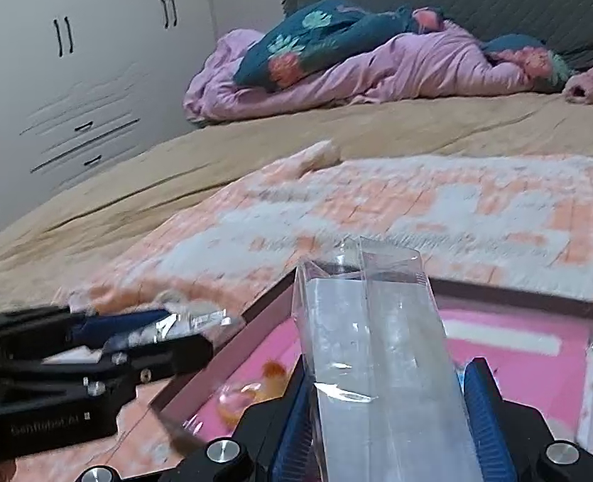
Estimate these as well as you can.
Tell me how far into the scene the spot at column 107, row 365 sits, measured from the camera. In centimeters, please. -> 15.8 cm
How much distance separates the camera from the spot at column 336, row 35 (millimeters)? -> 1494 mm
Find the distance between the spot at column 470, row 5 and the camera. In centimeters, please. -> 169.6 cm
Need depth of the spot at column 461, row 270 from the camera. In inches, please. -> 17.2 in
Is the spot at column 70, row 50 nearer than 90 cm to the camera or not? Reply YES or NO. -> NO
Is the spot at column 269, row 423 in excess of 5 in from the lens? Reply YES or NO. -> NO
